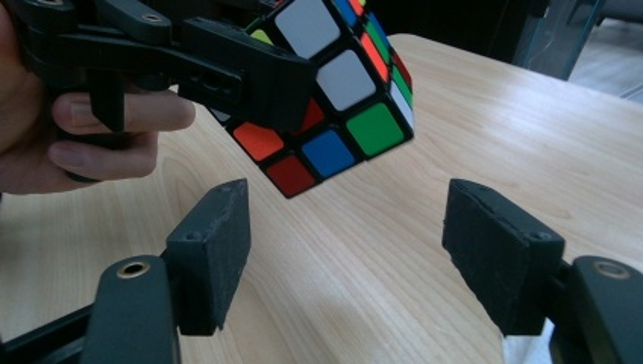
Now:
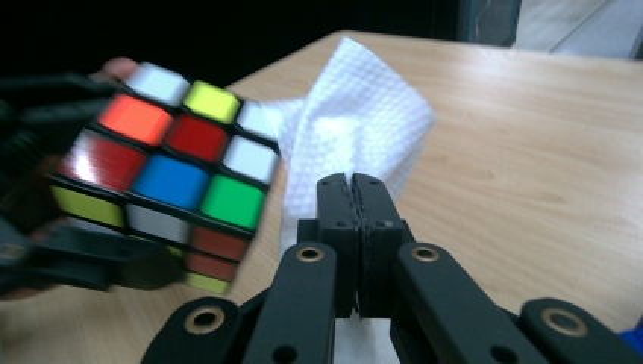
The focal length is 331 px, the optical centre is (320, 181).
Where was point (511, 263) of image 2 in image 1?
hidden
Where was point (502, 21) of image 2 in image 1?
[555, 67]
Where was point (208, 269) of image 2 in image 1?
moved
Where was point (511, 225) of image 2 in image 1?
hidden
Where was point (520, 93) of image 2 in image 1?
[604, 136]
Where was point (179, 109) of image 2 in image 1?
moved
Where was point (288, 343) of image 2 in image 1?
on the gripper
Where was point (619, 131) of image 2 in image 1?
out of view
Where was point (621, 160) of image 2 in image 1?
out of view
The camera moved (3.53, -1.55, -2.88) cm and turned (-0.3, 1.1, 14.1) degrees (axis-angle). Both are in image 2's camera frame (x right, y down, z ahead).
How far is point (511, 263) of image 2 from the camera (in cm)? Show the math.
Same point in image 1: hidden, so can't triangulate
Depth by eye ≈ 20.8 cm
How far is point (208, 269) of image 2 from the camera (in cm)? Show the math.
Same point in image 1: it moved, so can't triangulate
Depth by eye ≈ 13.3 cm
